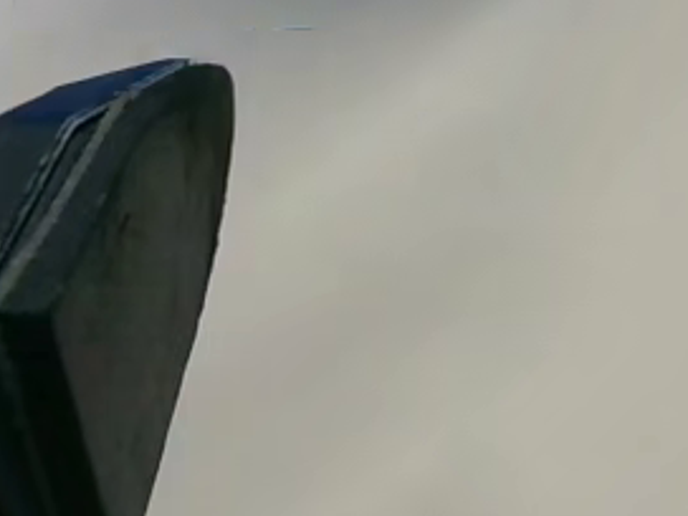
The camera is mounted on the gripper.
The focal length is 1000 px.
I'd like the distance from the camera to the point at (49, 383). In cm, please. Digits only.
6
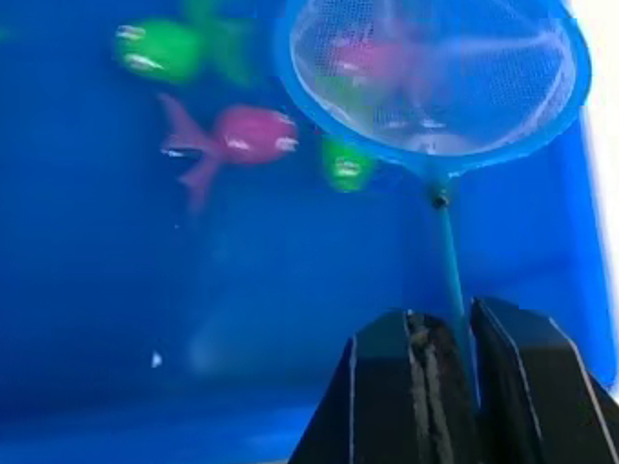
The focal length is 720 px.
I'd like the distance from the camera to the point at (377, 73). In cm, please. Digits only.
17
